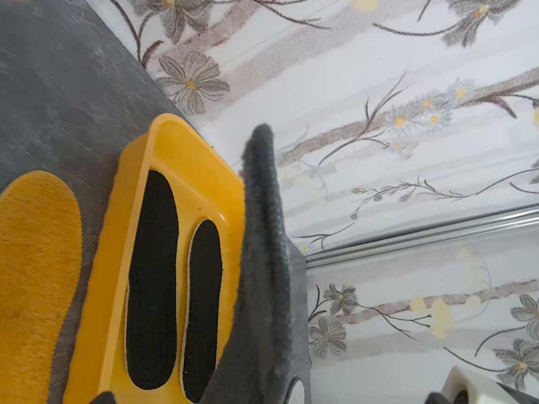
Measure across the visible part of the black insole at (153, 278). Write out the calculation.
Actual size ≈ 22.9 cm
Edges: (149, 389), (157, 172)
Size in pixels = sqrt((157 - 149)^2 + (389 - 172)^2) = 217 px
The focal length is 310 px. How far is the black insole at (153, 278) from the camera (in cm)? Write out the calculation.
Distance = focal length * actual size / size in pixels = 310 * 22.9 / 217 = 32.7 cm
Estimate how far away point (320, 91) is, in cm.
51.1
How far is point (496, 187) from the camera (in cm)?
72.5
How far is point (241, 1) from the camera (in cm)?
40.2
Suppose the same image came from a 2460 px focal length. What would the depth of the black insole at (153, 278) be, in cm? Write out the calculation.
Distance = focal length * actual size / size in pixels = 2460 * 22.9 / 217 = 259.6 cm
